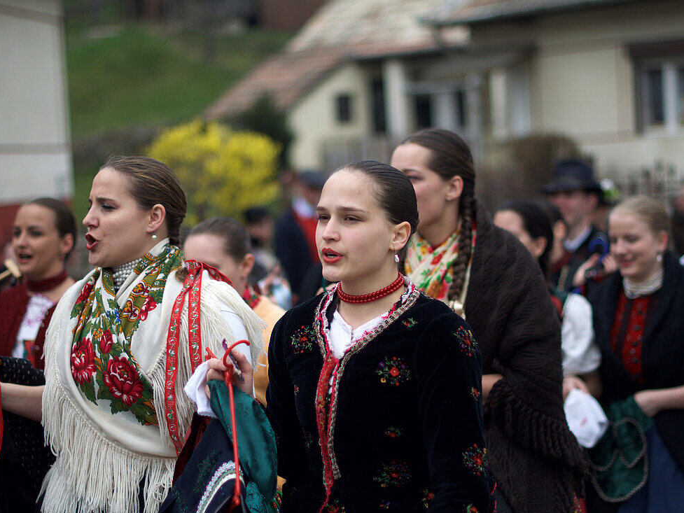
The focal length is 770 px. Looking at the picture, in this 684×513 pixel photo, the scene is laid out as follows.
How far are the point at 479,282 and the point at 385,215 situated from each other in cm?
87

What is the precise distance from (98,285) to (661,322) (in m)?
2.85

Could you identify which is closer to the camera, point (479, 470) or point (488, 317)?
point (479, 470)

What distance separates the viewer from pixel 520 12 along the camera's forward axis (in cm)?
1427

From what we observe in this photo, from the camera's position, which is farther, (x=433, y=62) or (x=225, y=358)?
(x=433, y=62)

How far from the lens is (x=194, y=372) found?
2580 mm

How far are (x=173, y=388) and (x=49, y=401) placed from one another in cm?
54

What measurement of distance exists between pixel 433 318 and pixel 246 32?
3763 cm

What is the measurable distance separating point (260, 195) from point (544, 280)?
11960mm

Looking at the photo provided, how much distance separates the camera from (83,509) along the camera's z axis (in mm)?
2770

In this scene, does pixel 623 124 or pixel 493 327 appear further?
pixel 623 124

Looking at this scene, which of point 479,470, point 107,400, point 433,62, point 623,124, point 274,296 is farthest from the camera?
point 433,62

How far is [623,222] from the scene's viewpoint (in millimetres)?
4255

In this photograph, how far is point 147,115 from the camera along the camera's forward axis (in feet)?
91.0

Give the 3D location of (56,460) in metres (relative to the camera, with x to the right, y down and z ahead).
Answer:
(-1.12, 0.80, 2.99)

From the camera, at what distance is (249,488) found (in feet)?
7.77

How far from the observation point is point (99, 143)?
2481cm

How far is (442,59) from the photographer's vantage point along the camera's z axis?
19.6 meters

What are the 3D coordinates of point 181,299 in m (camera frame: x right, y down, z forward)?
(-0.59, 0.16, 2.79)

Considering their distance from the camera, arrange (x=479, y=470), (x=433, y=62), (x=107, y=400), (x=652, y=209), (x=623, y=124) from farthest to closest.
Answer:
1. (x=433, y=62)
2. (x=623, y=124)
3. (x=652, y=209)
4. (x=107, y=400)
5. (x=479, y=470)

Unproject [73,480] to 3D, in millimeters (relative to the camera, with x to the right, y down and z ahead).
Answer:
(-1000, 833, 2832)

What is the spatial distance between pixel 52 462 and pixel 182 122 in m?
22.6

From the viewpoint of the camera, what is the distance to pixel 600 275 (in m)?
4.66
